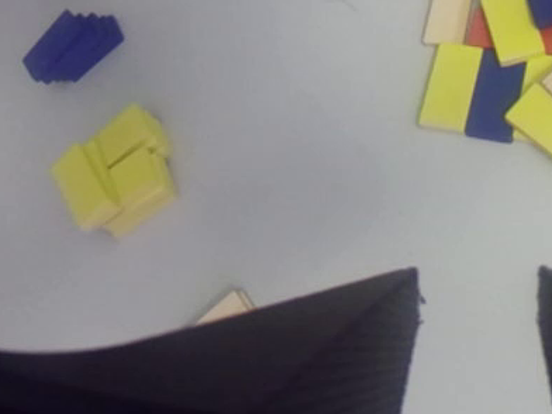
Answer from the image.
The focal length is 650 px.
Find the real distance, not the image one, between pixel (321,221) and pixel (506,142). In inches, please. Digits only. 3.5
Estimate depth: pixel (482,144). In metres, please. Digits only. 0.267
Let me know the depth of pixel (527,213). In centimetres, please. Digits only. 25.1
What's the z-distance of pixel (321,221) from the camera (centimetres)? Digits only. 28.8
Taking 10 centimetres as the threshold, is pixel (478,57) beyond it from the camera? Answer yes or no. Yes.
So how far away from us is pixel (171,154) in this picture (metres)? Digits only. 0.334
